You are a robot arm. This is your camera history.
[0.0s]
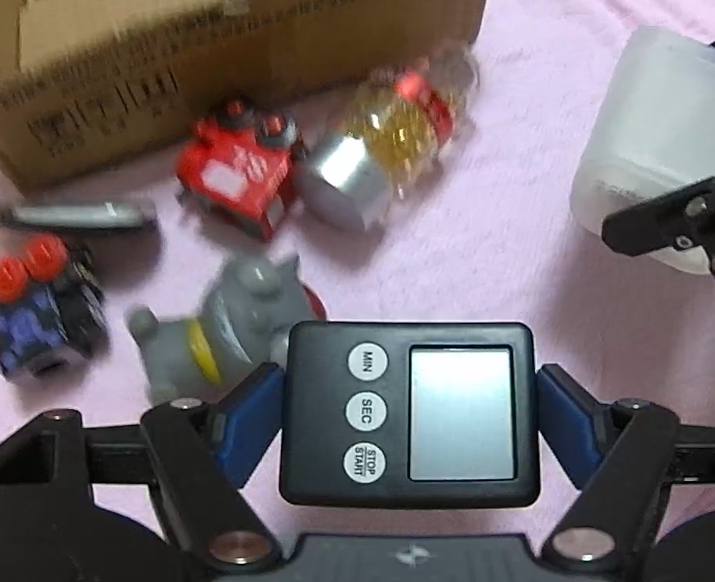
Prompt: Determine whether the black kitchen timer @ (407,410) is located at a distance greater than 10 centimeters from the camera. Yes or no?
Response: yes

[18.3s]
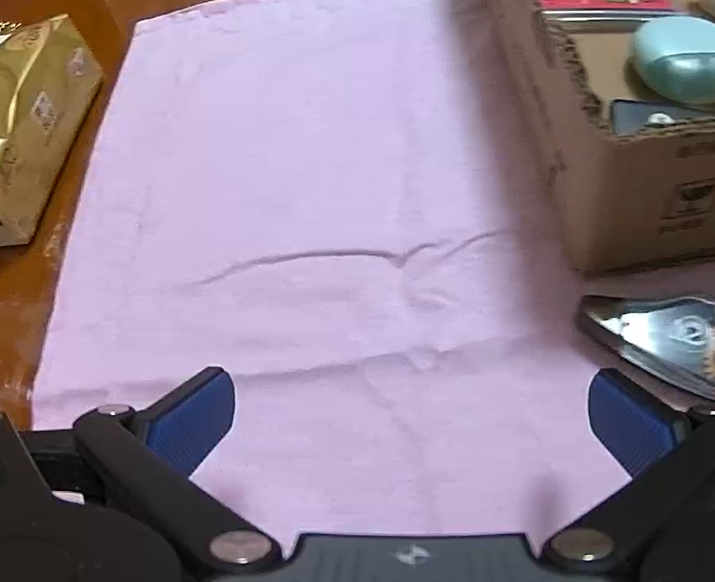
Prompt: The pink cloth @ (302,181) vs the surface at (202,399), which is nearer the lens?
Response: The surface at (202,399) sits closer.

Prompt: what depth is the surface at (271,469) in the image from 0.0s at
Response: 21.7 centimeters.

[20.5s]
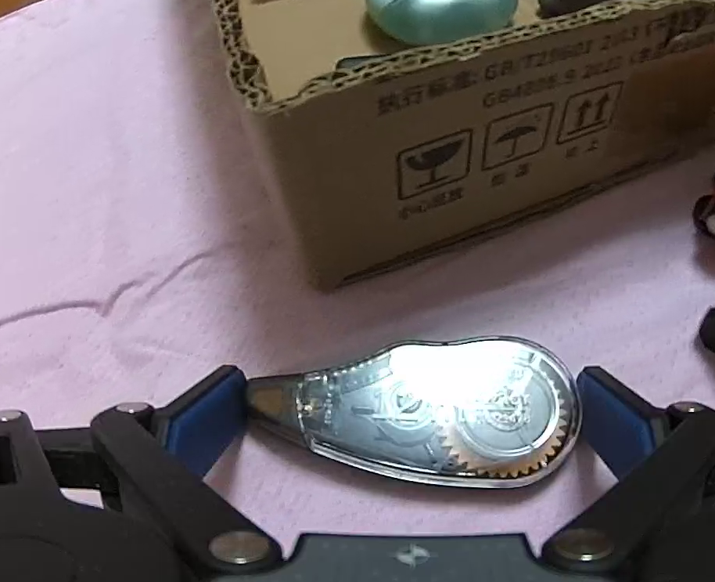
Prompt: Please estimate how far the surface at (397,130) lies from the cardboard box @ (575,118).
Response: Roughly 5.5 centimeters.

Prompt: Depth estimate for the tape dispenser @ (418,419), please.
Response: 13.9 centimeters, roughly.

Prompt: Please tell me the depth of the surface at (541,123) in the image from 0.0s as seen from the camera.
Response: It's roughly 27.3 centimeters from the lens.

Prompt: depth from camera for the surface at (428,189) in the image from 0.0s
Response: Looks like 26.0 centimeters.

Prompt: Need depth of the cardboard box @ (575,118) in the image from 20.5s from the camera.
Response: 14.5 centimeters, roughly.

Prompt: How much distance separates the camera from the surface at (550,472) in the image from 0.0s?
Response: Depth: 21.6 centimeters.

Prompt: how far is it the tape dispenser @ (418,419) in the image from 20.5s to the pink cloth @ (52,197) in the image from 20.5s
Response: Around 16.1 centimeters.

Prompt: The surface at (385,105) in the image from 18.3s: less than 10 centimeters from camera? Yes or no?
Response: no

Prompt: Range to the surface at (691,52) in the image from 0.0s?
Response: Somewhere near 18.3 centimeters.

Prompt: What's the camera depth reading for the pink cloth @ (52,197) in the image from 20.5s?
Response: About 20.1 centimeters from the camera.

